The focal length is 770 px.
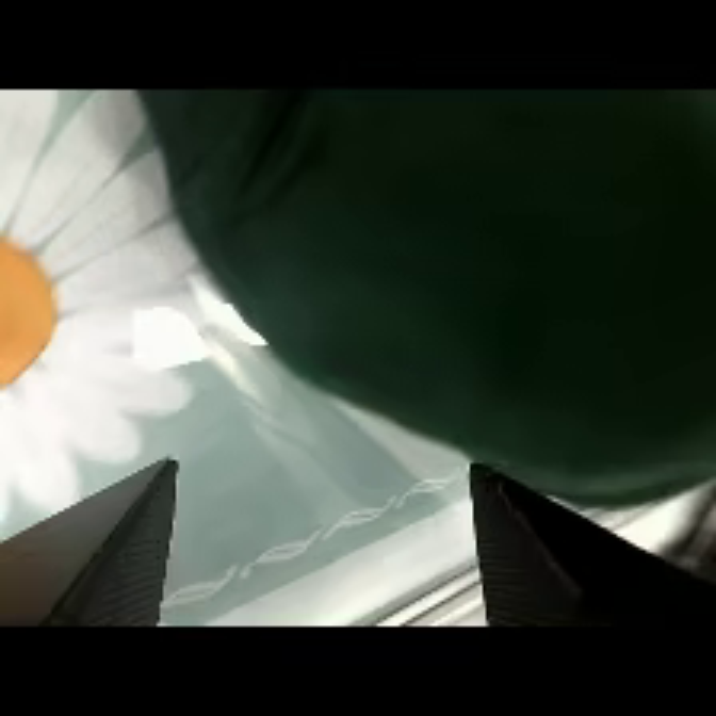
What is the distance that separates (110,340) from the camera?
0.607ft

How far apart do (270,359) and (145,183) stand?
2.66 inches

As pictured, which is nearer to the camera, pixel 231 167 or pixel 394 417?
pixel 231 167

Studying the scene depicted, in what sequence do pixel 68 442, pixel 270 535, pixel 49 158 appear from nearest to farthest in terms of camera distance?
pixel 49 158, pixel 68 442, pixel 270 535

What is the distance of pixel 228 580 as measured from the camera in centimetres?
26.3

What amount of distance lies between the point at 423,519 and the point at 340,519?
0.052 metres

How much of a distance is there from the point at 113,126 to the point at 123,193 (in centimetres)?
1.5

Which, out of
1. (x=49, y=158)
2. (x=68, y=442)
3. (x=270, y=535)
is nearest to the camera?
(x=49, y=158)

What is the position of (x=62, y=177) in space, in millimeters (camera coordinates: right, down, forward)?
(-56, -40, 159)

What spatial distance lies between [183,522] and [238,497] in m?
0.019

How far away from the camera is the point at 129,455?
207mm

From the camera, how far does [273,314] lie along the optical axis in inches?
8.35

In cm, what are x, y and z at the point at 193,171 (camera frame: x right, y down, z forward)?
(-3.2, -4.6, 17.6)

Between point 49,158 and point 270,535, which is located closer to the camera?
point 49,158

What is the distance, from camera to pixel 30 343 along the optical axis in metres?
0.172

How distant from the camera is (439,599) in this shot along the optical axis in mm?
372

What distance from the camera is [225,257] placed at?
0.632 feet

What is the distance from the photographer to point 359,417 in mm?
260

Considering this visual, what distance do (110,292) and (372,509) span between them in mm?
152

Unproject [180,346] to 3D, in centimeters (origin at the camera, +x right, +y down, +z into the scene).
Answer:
(-4.0, -0.6, 19.9)

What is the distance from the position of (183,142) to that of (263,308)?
53mm

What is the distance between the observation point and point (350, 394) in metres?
0.249

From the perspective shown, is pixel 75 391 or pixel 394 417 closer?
pixel 75 391
